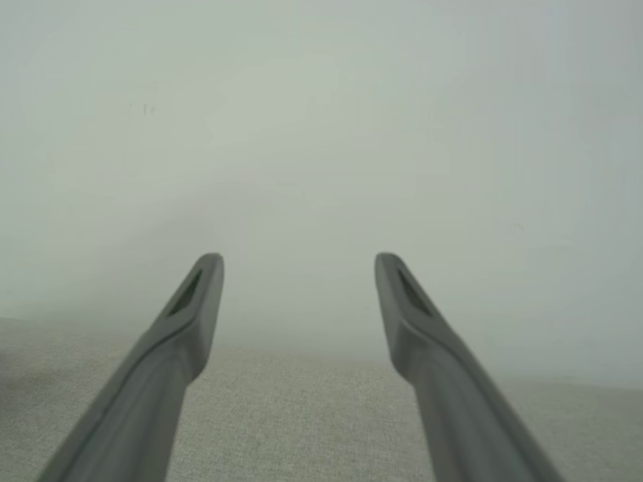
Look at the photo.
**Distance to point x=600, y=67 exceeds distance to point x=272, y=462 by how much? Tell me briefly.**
Estimated 6.7 in.

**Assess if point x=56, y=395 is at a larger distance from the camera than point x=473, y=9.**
no

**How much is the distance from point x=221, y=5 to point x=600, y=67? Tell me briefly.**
~17.6 in

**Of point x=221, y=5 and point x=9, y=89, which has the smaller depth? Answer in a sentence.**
Point x=221, y=5 is nearer the lens.

